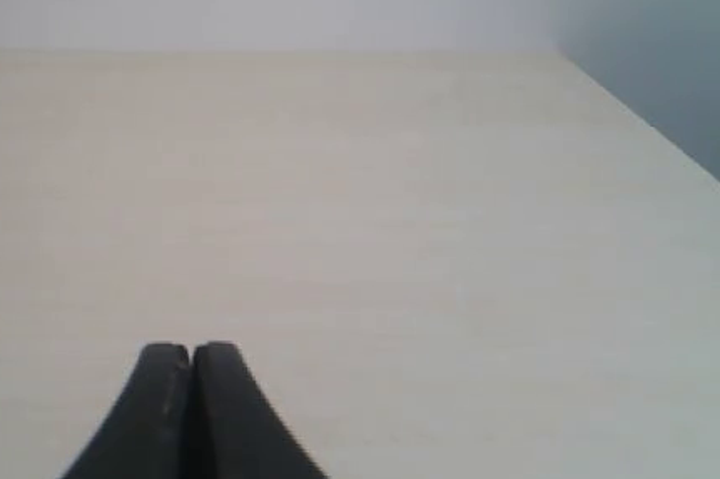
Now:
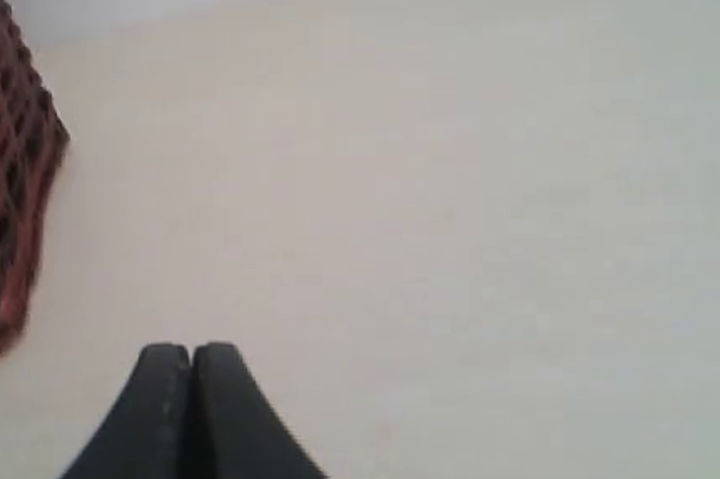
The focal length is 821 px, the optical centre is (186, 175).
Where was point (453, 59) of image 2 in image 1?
[287, 145]
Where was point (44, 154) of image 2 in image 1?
out of view
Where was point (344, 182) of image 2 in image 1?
[174, 241]
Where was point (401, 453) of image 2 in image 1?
out of view
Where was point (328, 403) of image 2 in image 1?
hidden
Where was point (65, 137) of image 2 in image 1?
out of view
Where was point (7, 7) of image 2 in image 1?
out of view
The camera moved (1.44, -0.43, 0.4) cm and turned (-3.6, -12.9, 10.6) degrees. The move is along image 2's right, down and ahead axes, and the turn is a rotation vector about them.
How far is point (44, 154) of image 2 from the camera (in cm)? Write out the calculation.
In image 1: out of view, so can't triangulate
Estimated depth ≈ 49.4 cm
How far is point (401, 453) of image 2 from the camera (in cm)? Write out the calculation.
In image 1: out of view, so can't triangulate
Estimated depth ≈ 30.1 cm
